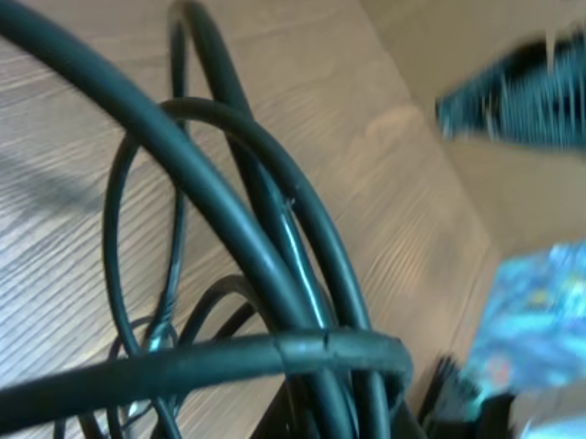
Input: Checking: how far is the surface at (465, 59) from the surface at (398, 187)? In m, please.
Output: About 0.314 metres.
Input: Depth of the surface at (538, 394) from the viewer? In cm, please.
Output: About 46.5 centimetres.
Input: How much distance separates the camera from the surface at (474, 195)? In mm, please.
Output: About 1015 millimetres.
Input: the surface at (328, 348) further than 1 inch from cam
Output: Yep.
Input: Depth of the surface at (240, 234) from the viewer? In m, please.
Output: About 0.067 metres.
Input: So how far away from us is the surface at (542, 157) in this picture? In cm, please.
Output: About 89.3 centimetres.
